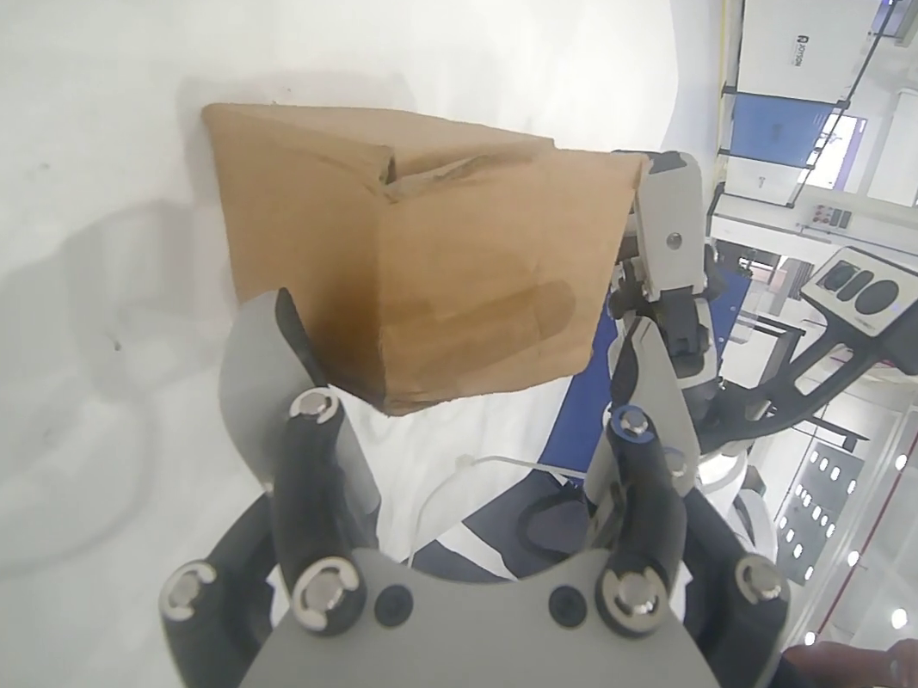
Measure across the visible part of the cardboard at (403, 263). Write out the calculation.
Real span ~ 12.6 cm
Edge pixels: (227, 231), (603, 300)
Span in the image = sqrt((603 - 227)**2 + (300 - 231)**2) = 382 px
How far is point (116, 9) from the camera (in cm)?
9.8
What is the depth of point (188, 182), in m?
0.127
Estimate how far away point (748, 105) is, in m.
4.062
